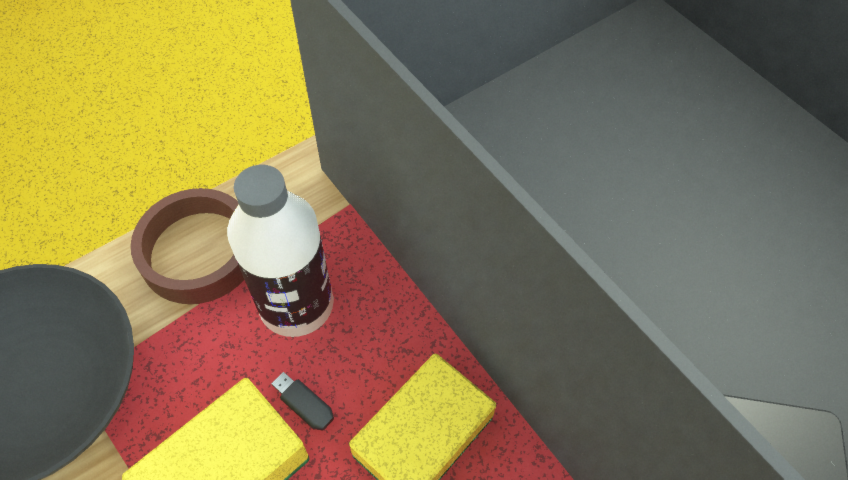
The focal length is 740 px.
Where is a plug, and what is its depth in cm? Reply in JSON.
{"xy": [304, 402], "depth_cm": 52.0}
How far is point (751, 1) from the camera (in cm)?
66.5
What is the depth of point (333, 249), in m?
0.596
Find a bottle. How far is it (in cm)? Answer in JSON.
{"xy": [280, 253], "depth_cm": 46.1}
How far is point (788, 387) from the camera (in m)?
0.537
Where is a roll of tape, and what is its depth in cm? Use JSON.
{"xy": [160, 223], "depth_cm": 59.5}
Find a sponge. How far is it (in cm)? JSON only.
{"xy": [424, 425], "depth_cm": 49.1}
